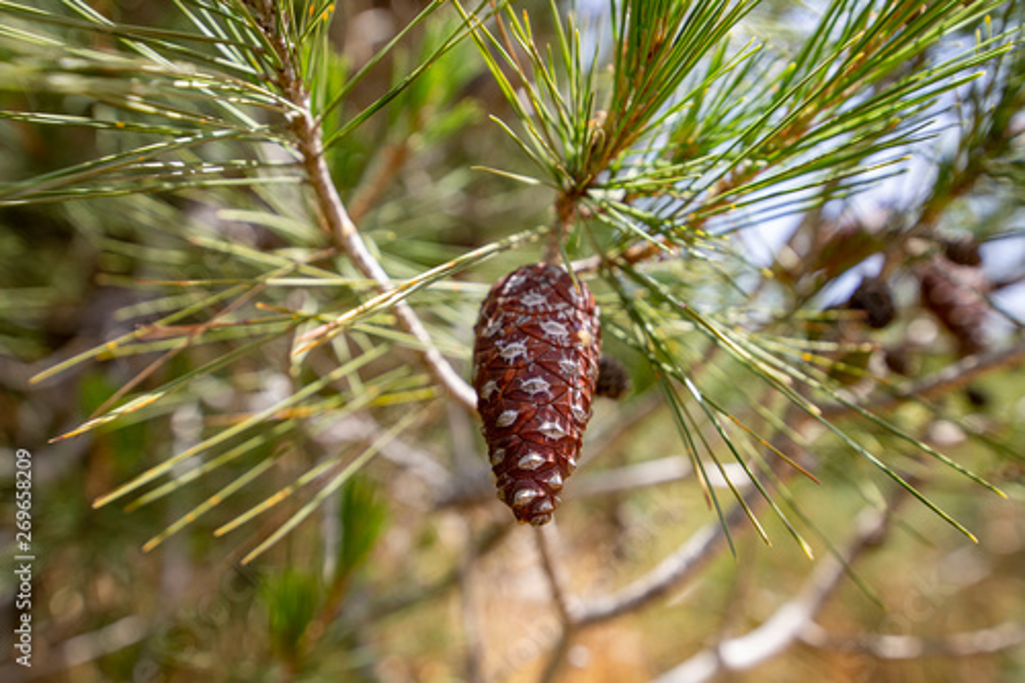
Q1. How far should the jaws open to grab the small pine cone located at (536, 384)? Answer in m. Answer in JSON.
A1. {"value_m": 0.036}

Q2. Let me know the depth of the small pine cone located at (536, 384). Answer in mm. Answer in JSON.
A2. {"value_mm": 238}

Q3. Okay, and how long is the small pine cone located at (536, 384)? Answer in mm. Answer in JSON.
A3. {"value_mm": 78}

